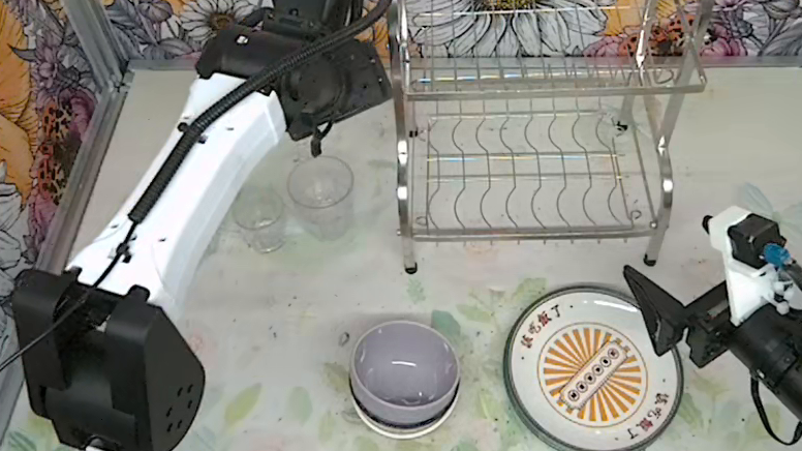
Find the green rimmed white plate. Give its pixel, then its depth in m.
(646, 441), 0.837 m
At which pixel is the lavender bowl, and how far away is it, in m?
(404, 372), 0.866 m
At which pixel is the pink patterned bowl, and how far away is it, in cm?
(420, 430), 81.2 cm
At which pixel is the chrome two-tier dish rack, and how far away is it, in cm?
(552, 66), 129.7 cm
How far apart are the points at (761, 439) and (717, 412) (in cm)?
5.1
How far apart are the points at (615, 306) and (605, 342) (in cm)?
4.5
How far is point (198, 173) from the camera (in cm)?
53.2
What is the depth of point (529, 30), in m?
1.24
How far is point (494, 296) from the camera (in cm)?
98.5
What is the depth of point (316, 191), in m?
1.05
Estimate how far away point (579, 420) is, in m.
0.86
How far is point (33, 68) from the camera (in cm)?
106.3
